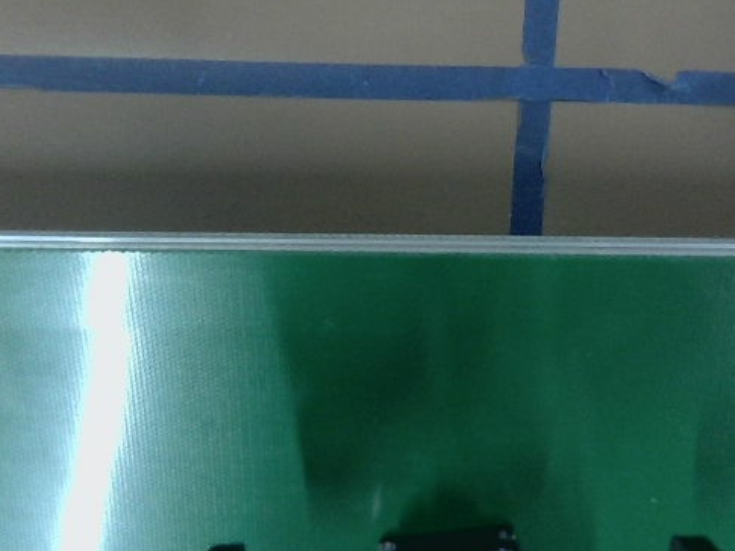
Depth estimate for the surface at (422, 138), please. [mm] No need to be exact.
216
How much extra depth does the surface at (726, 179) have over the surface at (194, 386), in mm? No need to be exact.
52
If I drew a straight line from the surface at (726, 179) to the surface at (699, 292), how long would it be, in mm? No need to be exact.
80
